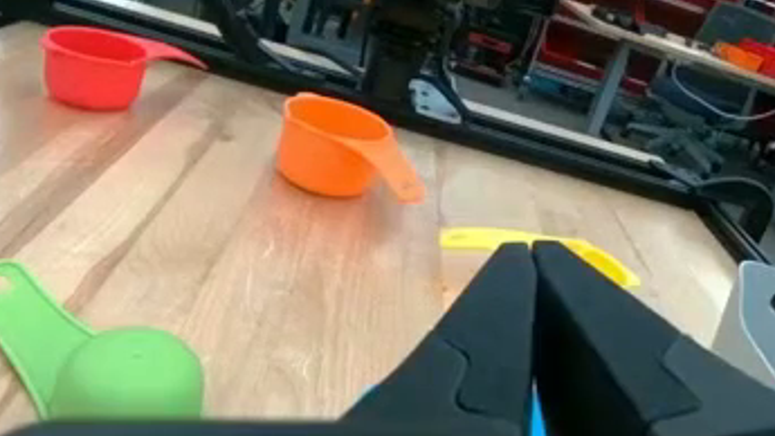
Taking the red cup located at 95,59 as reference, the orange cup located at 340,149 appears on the right side in the photo.
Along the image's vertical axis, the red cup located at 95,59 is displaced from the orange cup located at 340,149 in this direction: up.
